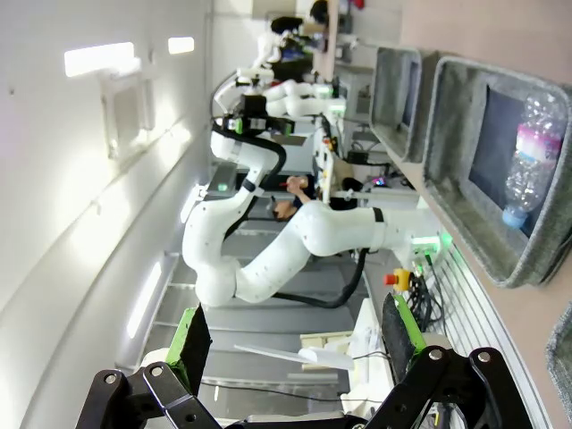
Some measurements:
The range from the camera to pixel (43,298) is 1.57 meters.
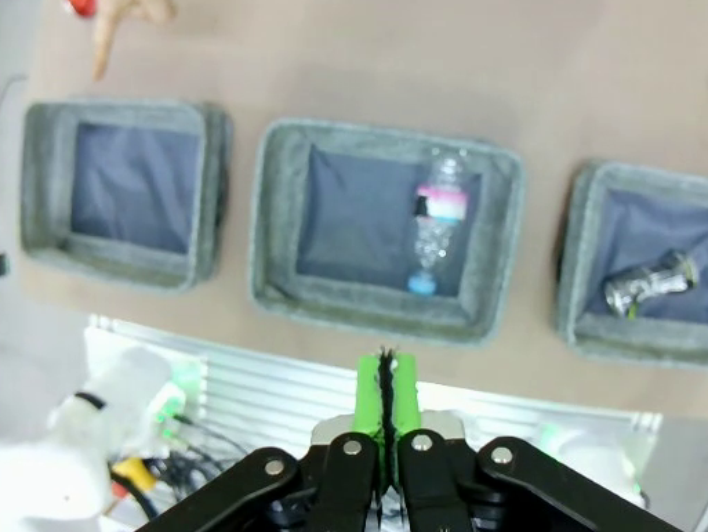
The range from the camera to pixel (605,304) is 0.58 meters.
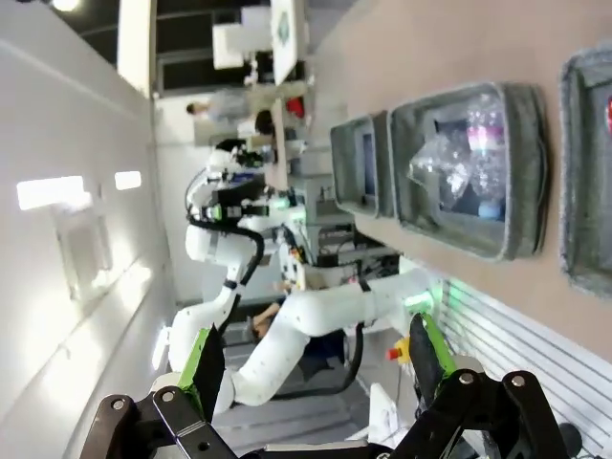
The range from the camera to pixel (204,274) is 5.90 meters.
